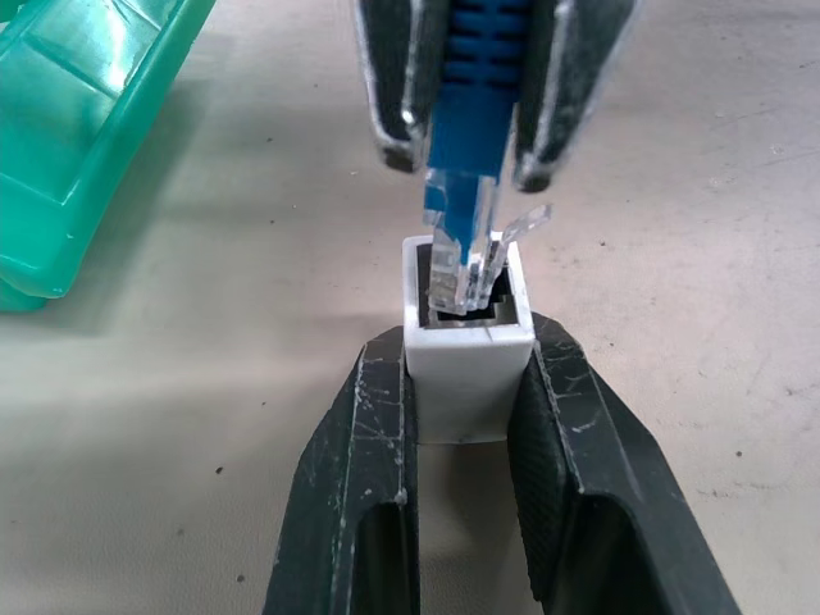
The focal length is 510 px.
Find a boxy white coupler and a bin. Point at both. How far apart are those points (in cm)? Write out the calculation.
Boxy white coupler: at (467, 351), depth ~ 7.2 cm
Bin: at (77, 142), depth ~ 10.1 cm
Difference across the image ~ 8.4 cm
Depth difference = 10.1 - 7.2 = 2.9 cm
Distance = sqrt(difference across the image**2 + depth difference**2) = sqrt(8.4**2 + 2.9**2) = 8.9 cm
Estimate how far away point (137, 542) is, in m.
0.084
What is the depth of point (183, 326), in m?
0.107
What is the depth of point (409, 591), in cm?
6.3
